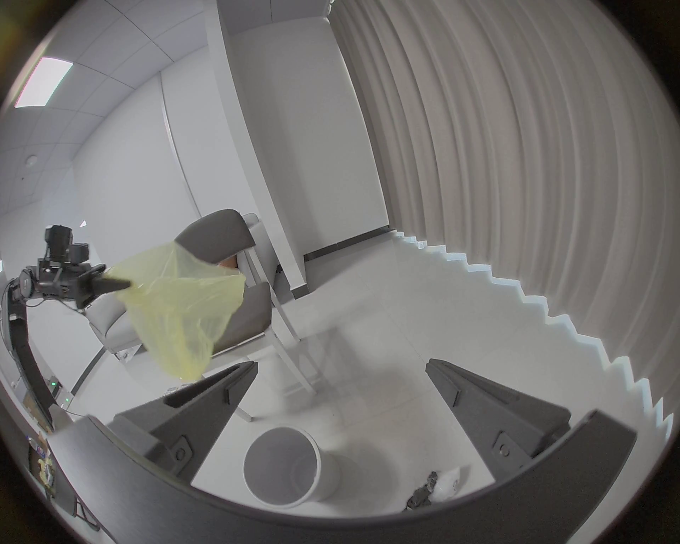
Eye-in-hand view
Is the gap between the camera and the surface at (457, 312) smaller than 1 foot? no
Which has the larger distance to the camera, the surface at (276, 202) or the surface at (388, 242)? the surface at (388, 242)
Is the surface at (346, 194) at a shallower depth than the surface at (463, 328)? no
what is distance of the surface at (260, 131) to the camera 4.9 feet
